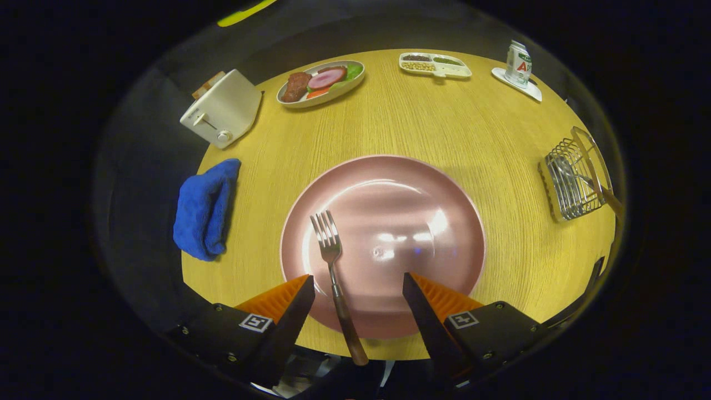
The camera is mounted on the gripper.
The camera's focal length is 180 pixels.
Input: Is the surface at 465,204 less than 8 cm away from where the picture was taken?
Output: Nope.
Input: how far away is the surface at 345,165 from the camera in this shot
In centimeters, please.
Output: 18.3
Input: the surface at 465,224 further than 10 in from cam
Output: Nope.
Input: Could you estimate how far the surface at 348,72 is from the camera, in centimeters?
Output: 26.4
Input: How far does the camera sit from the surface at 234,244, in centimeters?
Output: 23.1
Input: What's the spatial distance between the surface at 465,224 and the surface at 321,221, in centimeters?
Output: 14.5
